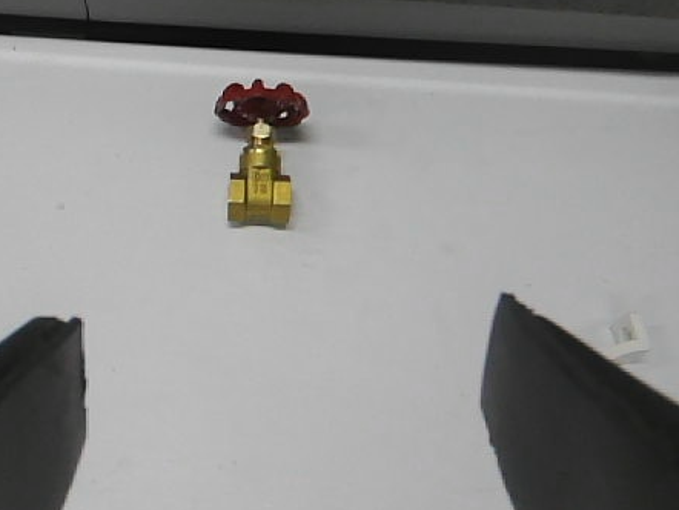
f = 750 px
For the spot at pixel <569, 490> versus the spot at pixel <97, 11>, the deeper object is the spot at pixel <97, 11>.
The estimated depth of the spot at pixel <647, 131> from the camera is 19in.
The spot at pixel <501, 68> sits 19in from the camera.
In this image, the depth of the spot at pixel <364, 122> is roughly 18in.
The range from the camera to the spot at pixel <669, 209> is 18in.
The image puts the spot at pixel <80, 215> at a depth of 16in.
